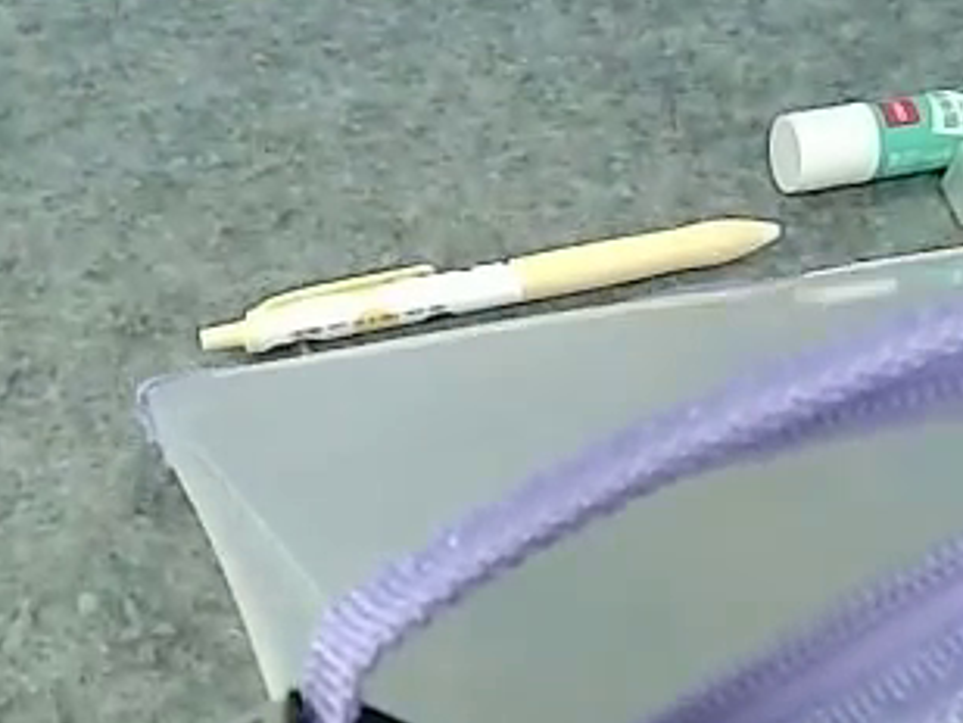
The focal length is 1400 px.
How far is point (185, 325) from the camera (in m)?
0.341
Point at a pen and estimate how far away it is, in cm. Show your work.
Pixel: (375, 300)
Edges: (202, 334), (777, 225)
Span in pixels = √((777 − 202)² + (334 − 225)²) = 585 px
True span ≈ 14.5 cm
Distance = focal length × true span / span in pixels = 1400 × 14.5 / 585 = 34.7 cm
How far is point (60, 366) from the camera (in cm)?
33.5
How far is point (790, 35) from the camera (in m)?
0.392
